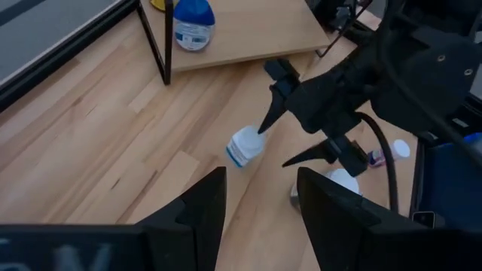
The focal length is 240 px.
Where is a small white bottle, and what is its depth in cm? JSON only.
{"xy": [245, 147], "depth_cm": 37.4}
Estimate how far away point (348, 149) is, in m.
0.284
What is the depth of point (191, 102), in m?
0.463
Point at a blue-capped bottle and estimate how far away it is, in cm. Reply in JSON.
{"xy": [193, 11], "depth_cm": 38.0}
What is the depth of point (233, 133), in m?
0.464
